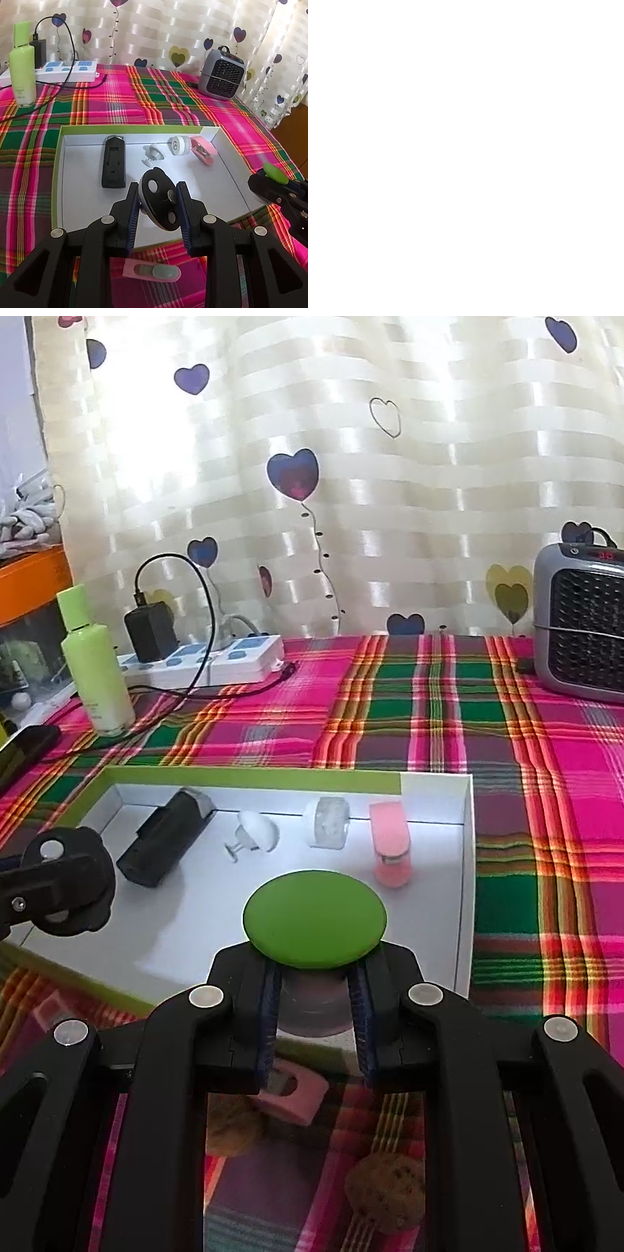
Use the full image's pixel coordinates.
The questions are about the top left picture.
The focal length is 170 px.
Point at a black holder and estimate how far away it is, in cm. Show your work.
Position in the image: (114, 164)
Endpoints: (102, 161), (125, 161)
Span in pixels = 125 - 102 = 23 px
True span ≈ 2.7 cm
Depth = focal length × true span / span in pixels = 170 × 2.7 / 23 = 20.0 cm
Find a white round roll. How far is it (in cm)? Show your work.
Position in the image: (179, 145)
Endpoints: (170, 146), (191, 144)
Span in pixels = √((191 - 170)² + (146 - 144)²) = 21 px
True span ≈ 3.0 cm
Depth = focal length × true span / span in pixels = 170 × 3.0 / 21 = 24.3 cm
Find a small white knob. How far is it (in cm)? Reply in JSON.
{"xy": [154, 154], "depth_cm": 21.7}
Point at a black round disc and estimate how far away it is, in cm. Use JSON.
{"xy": [159, 199], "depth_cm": 10.5}
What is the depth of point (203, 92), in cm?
42.9
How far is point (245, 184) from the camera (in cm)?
21.7
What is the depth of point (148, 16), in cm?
38.4
